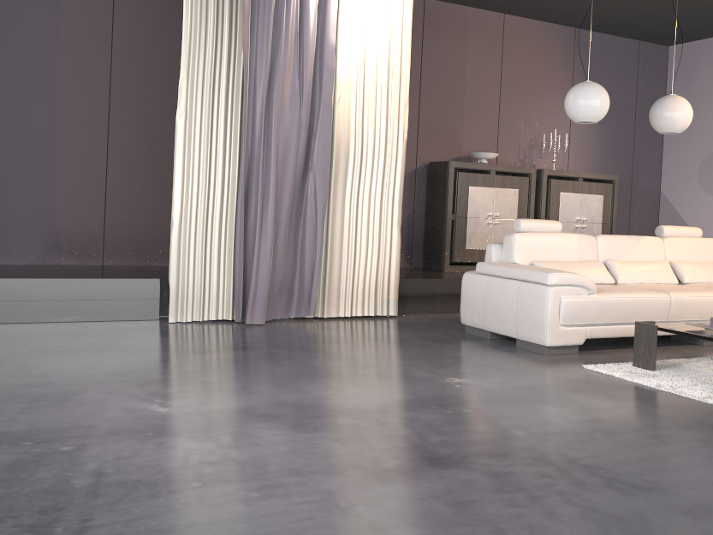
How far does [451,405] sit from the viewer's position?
350 centimetres

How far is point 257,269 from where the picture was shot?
214 inches

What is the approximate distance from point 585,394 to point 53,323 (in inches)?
134

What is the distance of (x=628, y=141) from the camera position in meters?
8.89

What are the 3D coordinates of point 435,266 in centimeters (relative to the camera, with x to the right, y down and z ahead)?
(77, -1, 749)

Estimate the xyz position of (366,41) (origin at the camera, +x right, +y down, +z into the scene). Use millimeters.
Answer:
(81, -1785, 5904)

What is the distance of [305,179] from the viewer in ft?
18.8

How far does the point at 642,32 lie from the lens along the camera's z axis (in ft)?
27.7

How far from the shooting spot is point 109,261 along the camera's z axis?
624 cm

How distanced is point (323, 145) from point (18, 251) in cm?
256

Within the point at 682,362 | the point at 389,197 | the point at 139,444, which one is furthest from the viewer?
the point at 389,197

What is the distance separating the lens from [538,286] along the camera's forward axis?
4.92 metres

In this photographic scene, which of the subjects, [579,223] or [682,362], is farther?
[579,223]

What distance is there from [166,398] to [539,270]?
2.62 meters

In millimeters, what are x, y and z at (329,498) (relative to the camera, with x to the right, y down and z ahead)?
(-81, 692, 2318)

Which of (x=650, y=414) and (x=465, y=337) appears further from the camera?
(x=465, y=337)

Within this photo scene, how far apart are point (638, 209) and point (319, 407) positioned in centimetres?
682

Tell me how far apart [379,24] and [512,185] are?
2.45m

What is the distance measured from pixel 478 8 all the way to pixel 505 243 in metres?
3.30

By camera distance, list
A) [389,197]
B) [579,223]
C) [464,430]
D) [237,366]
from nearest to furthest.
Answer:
[464,430] → [237,366] → [389,197] → [579,223]

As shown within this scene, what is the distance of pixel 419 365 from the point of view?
4372 millimetres

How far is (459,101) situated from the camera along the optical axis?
7.73 metres

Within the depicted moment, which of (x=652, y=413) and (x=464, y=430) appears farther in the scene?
(x=652, y=413)
